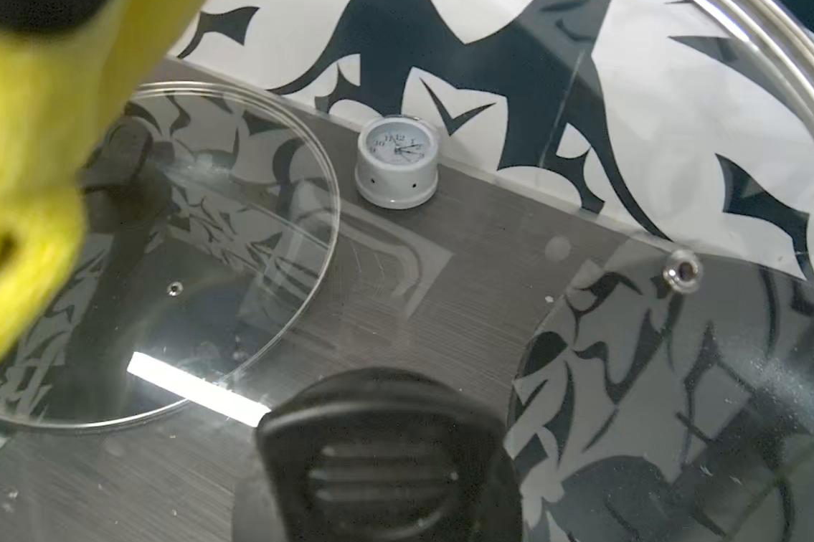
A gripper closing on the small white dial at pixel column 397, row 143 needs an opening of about 7.7 centimetres.
